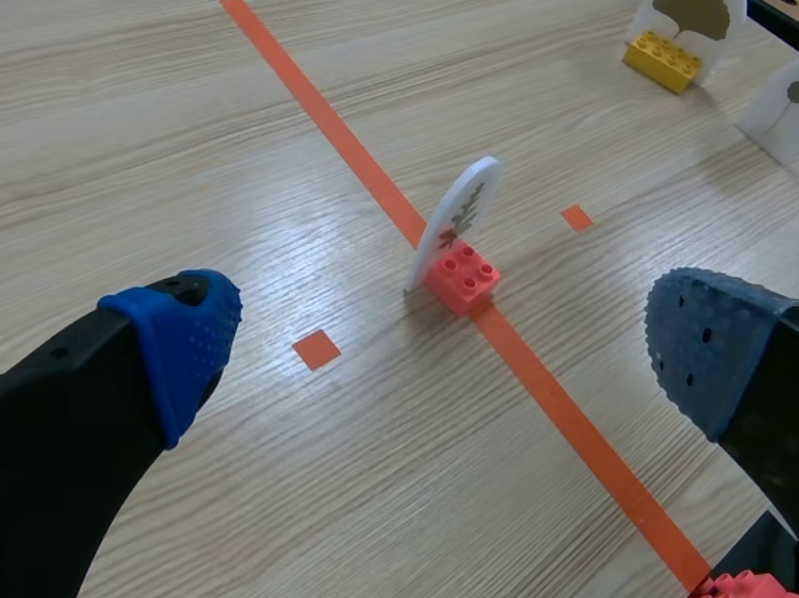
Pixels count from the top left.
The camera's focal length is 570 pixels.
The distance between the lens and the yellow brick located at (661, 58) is 52.8 centimetres.
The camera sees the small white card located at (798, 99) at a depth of 47.4 centimetres.
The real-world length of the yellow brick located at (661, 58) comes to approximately 6.6 centimetres.
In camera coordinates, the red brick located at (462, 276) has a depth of 34.3 centimetres.
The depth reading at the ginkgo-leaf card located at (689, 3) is 51.3 centimetres.
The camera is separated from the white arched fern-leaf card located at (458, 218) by 31.5 centimetres.
